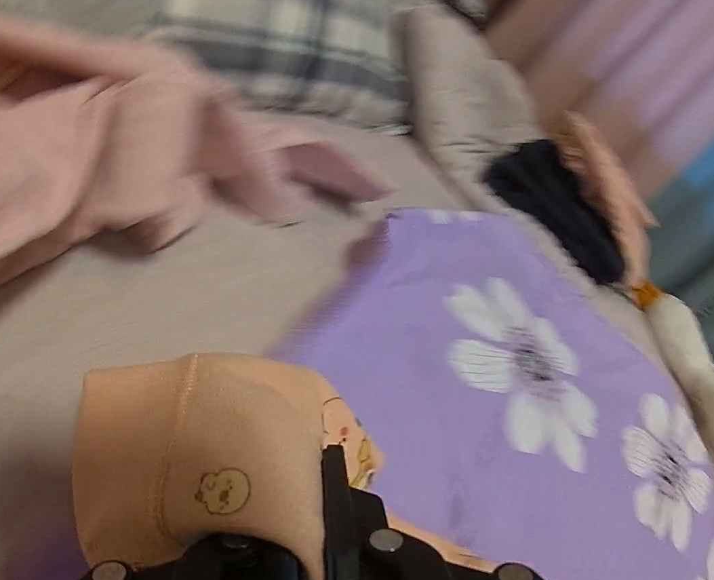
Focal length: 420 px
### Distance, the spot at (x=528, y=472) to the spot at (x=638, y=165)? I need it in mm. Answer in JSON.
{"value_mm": 1243}

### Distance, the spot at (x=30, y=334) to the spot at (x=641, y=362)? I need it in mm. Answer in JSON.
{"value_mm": 704}

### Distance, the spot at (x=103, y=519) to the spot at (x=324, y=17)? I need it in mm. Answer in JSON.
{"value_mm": 500}

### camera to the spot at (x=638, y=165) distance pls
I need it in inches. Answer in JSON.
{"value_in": 42.7}

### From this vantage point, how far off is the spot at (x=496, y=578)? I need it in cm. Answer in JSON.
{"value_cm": 6.0}

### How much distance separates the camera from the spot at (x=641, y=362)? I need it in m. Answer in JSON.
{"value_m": 0.523}

